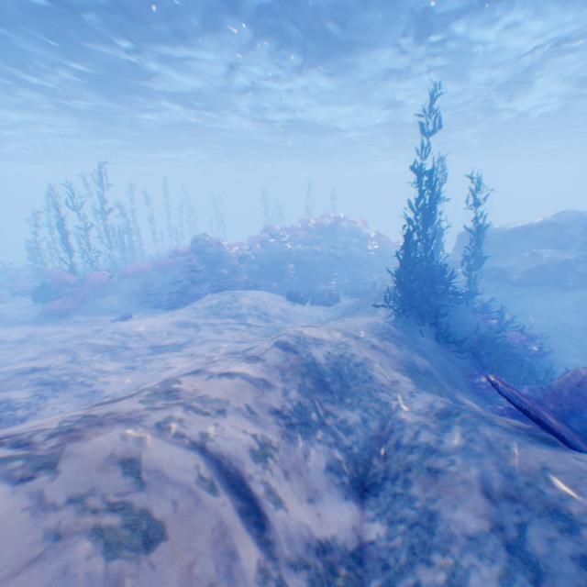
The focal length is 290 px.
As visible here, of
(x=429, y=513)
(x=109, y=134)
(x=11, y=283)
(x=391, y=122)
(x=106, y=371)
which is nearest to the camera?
(x=429, y=513)

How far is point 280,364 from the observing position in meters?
5.23

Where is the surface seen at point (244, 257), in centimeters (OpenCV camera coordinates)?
(-300, -221, 1792)

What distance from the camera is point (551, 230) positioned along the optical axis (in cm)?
1619

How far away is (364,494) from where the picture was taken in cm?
397

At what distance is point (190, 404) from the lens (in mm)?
3656

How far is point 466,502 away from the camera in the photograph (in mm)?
3449

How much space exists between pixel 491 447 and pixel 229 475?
3.47 metres

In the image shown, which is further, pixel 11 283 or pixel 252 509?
pixel 11 283

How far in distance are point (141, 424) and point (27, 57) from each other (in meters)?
21.2

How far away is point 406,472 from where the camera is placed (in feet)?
13.3

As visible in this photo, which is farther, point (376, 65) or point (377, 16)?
point (376, 65)

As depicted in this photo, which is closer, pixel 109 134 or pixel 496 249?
pixel 496 249

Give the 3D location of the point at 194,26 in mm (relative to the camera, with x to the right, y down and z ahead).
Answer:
(-4210, -11415, 12531)

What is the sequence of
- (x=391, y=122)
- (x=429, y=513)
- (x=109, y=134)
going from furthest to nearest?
(x=109, y=134) → (x=391, y=122) → (x=429, y=513)

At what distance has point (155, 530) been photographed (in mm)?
2314

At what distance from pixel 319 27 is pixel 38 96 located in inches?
769

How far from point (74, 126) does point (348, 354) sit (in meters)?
33.5

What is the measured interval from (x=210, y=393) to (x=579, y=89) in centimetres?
3085

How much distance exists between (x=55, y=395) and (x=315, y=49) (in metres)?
17.7

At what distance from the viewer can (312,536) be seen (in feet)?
10.6

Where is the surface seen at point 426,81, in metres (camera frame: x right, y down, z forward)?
(8.37, -13.41, 18.53)

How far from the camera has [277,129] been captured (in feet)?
95.5
